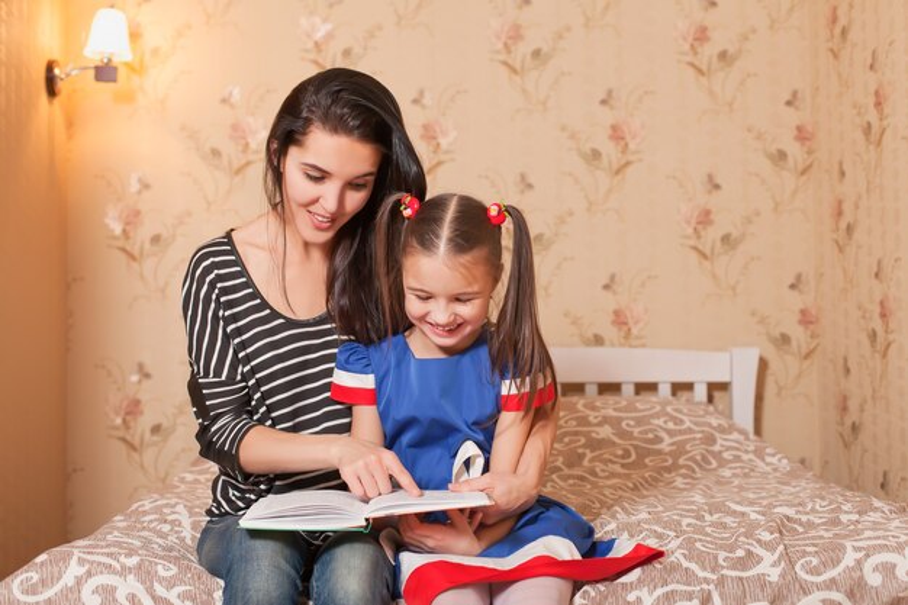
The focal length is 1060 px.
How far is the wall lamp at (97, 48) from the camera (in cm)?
276.4
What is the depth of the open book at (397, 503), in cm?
139.4
